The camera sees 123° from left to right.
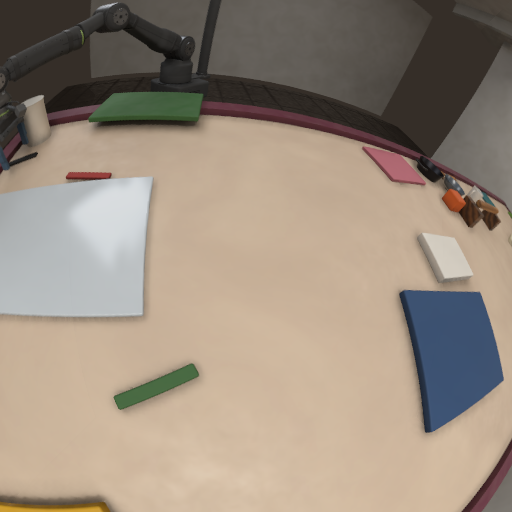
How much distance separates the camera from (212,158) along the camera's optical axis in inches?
21.20

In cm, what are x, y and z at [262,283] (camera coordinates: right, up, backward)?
(1.0, -4.4, -38.1)

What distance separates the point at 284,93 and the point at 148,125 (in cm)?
411.4

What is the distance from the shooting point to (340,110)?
3930mm

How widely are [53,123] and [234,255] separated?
0.789 meters

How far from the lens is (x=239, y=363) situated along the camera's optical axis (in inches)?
11.87

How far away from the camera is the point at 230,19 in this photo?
2.703 metres

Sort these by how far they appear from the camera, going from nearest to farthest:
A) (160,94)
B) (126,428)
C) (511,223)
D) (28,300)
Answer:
(126,428), (28,300), (160,94), (511,223)

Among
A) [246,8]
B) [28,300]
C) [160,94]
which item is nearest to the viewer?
[28,300]

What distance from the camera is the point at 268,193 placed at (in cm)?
50.9

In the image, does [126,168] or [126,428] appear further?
[126,168]

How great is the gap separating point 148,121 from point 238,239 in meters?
0.510

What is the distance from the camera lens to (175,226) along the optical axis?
0.402 meters

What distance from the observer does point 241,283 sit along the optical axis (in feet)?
1.220

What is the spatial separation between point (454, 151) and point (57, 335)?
4973mm

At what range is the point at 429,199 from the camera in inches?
30.19

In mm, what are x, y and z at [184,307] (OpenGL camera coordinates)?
(-103, -74, -327)

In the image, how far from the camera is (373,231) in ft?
1.745

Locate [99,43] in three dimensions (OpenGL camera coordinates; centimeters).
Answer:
(-281.4, 382.2, -236.5)

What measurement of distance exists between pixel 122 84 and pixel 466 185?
462.6 centimetres

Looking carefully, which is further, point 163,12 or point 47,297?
point 163,12

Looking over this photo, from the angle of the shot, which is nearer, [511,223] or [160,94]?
[160,94]

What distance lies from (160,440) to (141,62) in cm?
514.1
